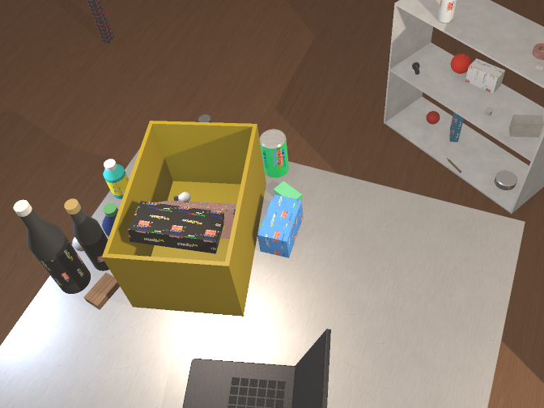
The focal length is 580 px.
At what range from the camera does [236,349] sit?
4.070 feet

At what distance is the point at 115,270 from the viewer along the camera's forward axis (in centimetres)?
118.8

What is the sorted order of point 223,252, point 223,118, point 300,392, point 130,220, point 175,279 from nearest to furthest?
point 300,392 < point 175,279 < point 130,220 < point 223,252 < point 223,118

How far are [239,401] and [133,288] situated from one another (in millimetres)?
328

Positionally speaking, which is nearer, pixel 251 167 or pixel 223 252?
pixel 251 167

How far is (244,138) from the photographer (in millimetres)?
1362

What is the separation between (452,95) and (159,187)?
1.403 metres

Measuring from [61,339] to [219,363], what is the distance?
372mm

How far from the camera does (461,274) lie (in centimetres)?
130.0

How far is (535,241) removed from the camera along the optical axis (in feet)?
7.460

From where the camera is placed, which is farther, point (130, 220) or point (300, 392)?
point (130, 220)

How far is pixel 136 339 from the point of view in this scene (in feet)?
4.181

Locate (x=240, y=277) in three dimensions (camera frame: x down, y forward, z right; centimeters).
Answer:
(15.7, 123.3, -6.7)

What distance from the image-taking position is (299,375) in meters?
1.145

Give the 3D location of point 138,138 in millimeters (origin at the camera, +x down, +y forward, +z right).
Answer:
(-318, 2806, -650)

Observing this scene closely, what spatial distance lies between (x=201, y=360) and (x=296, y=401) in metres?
0.227

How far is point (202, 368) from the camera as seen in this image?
1209mm
